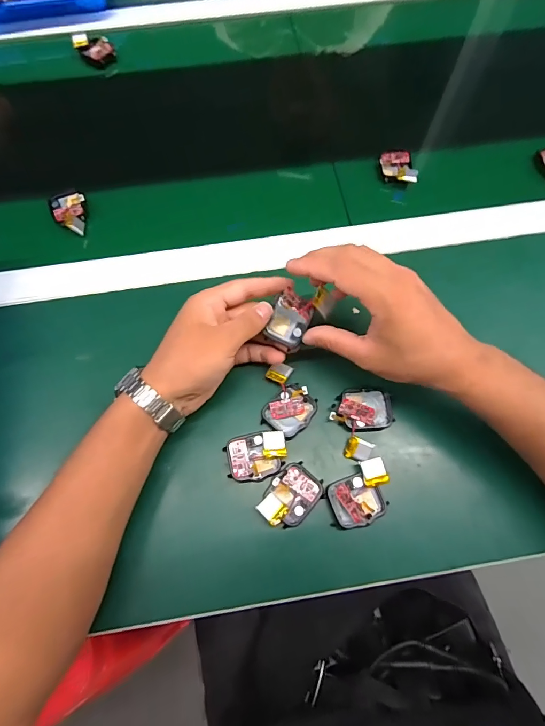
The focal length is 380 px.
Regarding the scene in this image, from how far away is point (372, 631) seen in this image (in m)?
0.390

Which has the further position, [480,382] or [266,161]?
[266,161]

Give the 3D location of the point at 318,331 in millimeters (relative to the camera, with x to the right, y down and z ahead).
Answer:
(38, -26, 312)

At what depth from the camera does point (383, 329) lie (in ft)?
0.884

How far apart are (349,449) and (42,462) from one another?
0.285 metres

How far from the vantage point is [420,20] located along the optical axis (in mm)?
843

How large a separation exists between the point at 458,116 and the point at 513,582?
0.795 meters

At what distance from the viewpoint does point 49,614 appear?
0.234 m

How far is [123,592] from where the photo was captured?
29.3 cm

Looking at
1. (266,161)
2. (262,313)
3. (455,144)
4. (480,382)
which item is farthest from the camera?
(266,161)

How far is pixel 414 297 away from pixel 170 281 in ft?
0.819

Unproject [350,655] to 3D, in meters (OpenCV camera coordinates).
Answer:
(0.080, 0.300, 0.388)

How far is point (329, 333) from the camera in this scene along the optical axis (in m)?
0.307

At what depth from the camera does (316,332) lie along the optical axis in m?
0.312

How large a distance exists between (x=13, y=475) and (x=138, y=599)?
0.163 metres

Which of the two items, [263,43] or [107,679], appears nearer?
[107,679]

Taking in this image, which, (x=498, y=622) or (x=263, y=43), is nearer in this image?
(x=498, y=622)

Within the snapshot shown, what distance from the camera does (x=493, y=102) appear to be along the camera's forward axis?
673mm

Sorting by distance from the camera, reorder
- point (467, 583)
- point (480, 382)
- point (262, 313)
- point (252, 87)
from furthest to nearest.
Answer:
point (252, 87) → point (467, 583) → point (262, 313) → point (480, 382)

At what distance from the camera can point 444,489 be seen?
325 mm

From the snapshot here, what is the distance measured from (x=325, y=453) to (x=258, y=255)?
8.68 inches

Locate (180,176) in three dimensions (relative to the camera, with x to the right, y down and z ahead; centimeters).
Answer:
(-24.7, -50.2, 102.0)

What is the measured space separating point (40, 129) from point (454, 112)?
850 mm
